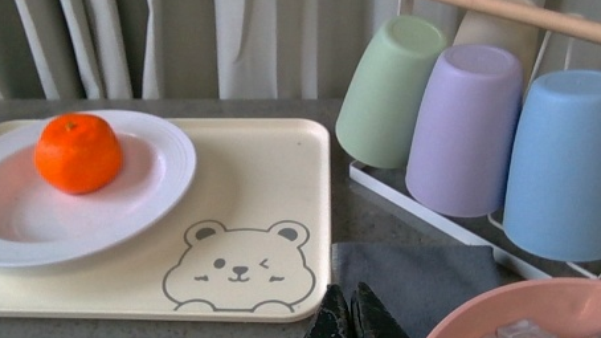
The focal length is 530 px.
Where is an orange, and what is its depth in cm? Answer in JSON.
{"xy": [77, 147], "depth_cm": 45.6}
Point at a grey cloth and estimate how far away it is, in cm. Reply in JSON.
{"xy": [421, 281], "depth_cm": 37.9}
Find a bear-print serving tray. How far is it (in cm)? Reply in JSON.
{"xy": [240, 251], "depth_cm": 42.7}
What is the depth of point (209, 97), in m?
0.67
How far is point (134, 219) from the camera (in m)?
0.42
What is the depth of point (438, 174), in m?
0.37
